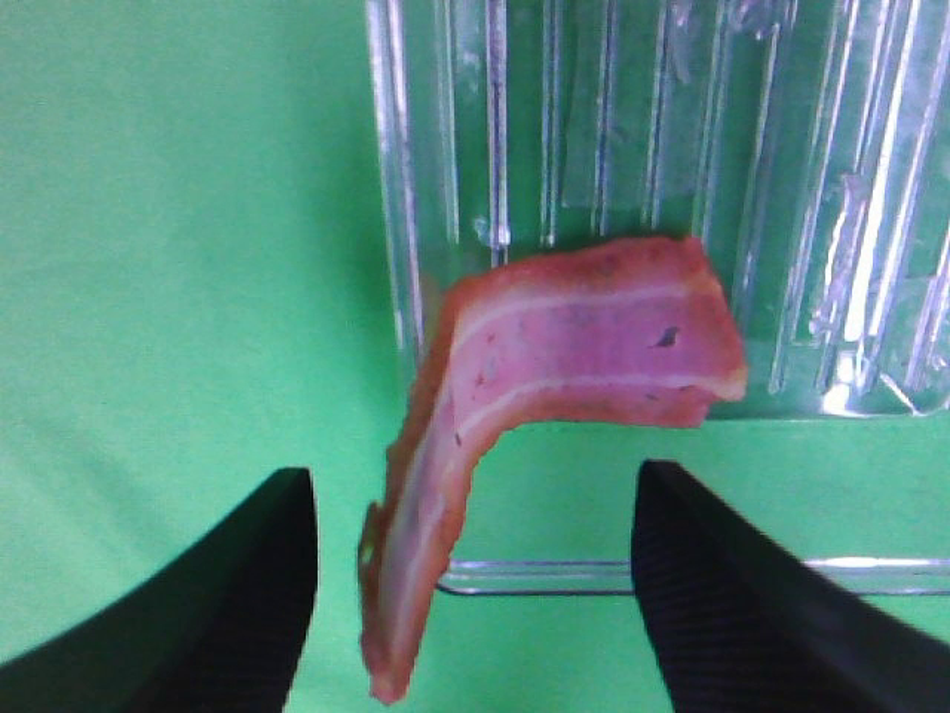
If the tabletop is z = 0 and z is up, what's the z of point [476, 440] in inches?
Around 0.8 in.

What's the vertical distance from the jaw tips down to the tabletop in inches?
Around 2.4 in.

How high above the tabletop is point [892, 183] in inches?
Around 0.0 in.

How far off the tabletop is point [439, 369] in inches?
Around 1.9 in.

